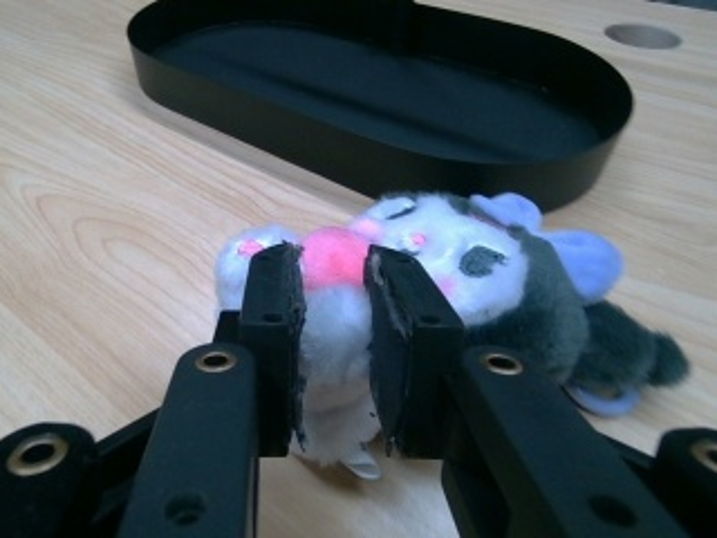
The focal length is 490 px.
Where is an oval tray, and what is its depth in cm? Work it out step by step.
Position in the image: (408, 95)
Opposite edges: (140, 83), (628, 114)
Span in the image = sqrt((628 - 140)^2 + (114 - 83)^2) = 489 px
Real span ≈ 25.9 cm
Distance from the camera = focal length * real span / span in the image = 490 * 25.9 / 489 = 26.0 cm
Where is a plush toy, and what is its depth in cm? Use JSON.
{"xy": [523, 279], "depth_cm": 9.8}
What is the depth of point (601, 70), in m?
0.248
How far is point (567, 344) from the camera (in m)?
0.099
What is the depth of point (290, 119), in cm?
23.0
